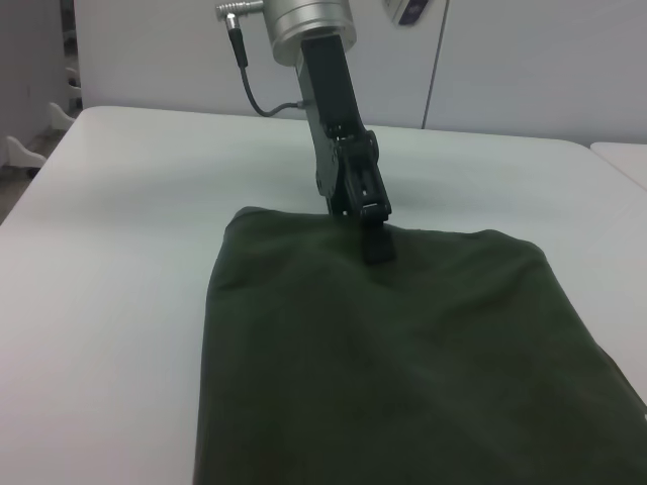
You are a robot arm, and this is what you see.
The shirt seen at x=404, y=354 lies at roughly 353mm from the camera.
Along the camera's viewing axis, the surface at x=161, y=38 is 708mm out.
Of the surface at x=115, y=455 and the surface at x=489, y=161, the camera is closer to the surface at x=115, y=455.
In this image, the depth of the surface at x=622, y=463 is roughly 297mm.
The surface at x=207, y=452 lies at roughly 275mm from the camera.
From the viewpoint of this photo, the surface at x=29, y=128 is 2486mm away.
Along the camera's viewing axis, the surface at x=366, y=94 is 766mm out.
